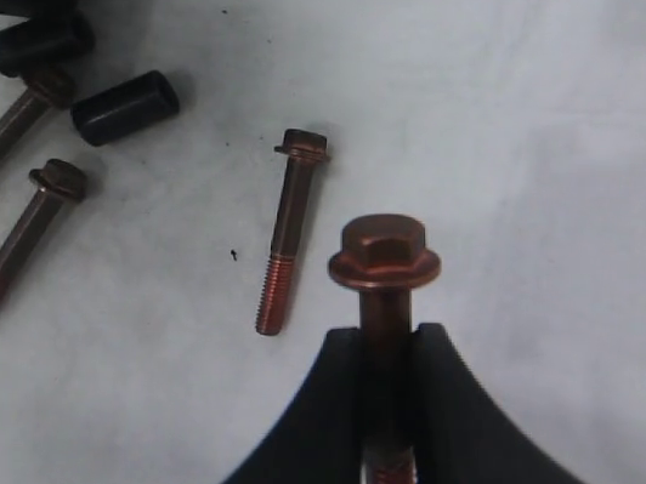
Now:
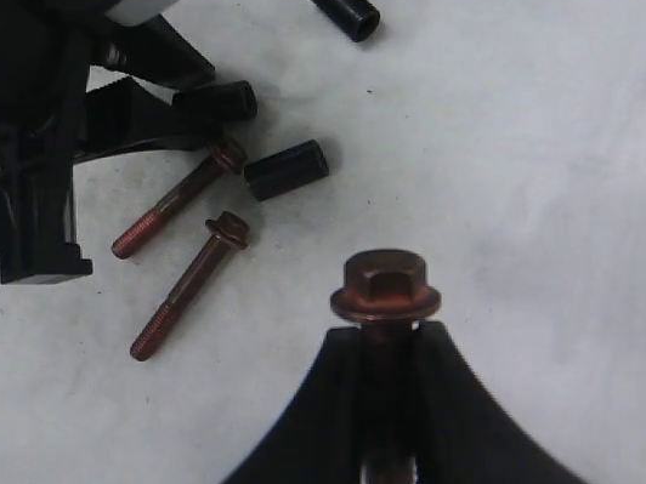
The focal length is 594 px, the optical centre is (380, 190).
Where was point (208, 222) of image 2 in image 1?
[32, 173]
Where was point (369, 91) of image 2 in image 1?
[224, 11]
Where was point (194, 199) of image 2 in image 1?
[19, 142]
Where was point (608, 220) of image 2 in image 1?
[497, 156]
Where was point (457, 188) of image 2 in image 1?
[329, 125]
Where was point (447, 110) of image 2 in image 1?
[316, 33]
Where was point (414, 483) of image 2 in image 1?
moved
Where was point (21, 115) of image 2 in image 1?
moved
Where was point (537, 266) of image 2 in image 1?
[419, 211]
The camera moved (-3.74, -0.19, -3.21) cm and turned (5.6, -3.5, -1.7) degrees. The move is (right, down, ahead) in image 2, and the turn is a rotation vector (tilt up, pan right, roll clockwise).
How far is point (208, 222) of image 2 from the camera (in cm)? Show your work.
In image 1: (32, 173)
Lens distortion: small
Corrected for the turn = (32, 173) rotated by (-5.6, 3.5, 1.7) degrees = (79, 221)
Parallax in x = 79 - 208 = -129 px
Pixels from centre = 79 - 380 = -301 px
Depth = (focal length * move right - pixels from centre * move ahead) / parallax = (594 * (-3.74) - (-301) * (-3.21)) / (-129) = (-2221.56 - 966.21) / (-129) = -3187.77 / (-129) = 24.7 cm
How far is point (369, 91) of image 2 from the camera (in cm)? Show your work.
In image 1: (224, 11)
Lens distortion: small
Corrected for the turn = (224, 11) rotated by (-5.6, 3.5, 1.7) degrees = (270, 71)
Parallax in x = 270 - 369 = -99 px
Pixels from centre = 270 - 380 = -110 px
Depth = (focal length * move right - pixels from centre * move ahead) / parallax = (594 * (-3.74) - (-110) * (-3.21)) / (-99) = (-2221.56 - 353.1) / (-99) = -2574.66 / (-99) = 26.0 cm
